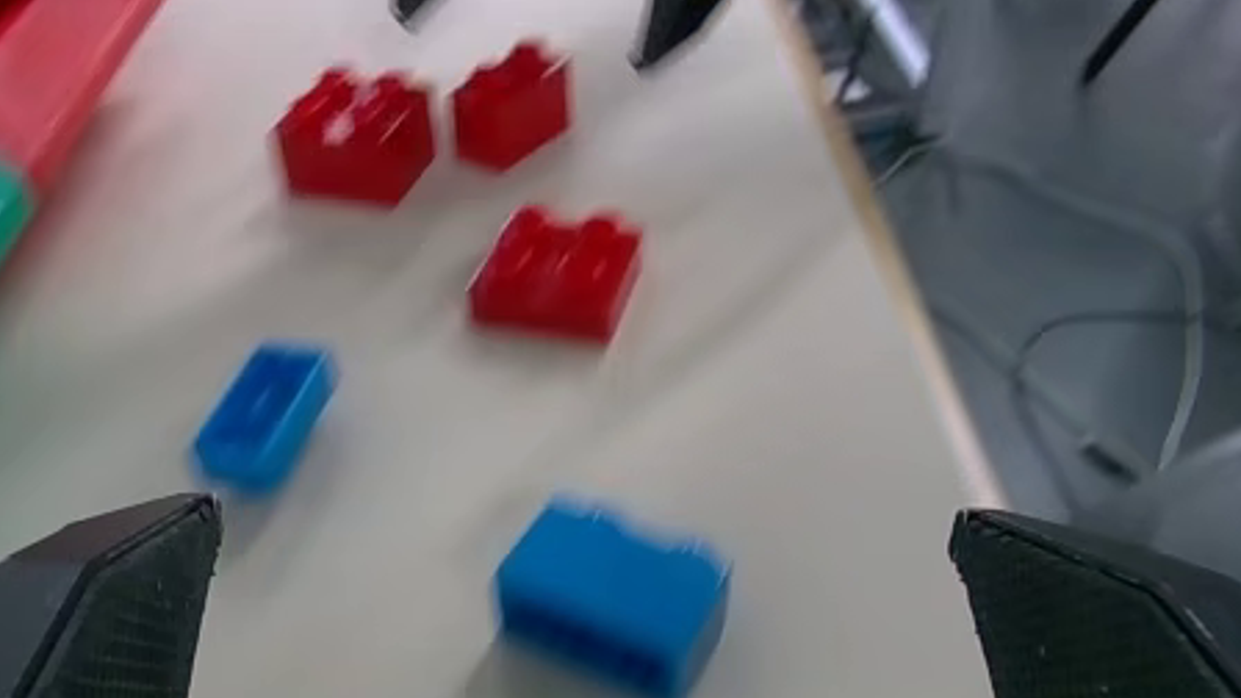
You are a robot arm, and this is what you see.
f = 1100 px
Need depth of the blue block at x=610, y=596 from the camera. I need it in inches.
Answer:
6.5
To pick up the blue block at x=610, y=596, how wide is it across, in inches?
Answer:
0.9
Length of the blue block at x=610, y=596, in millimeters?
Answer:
35
